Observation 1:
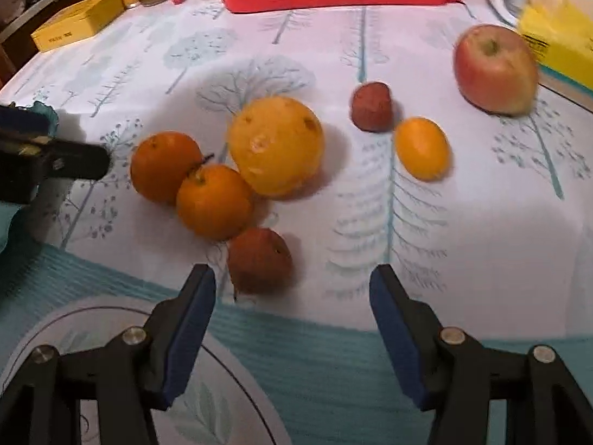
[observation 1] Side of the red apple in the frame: right.
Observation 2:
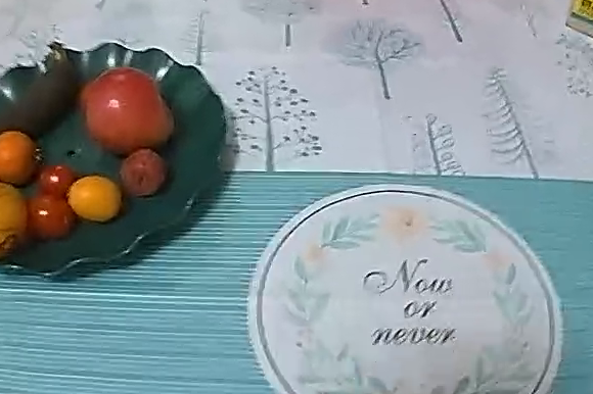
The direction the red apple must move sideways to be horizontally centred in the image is right.
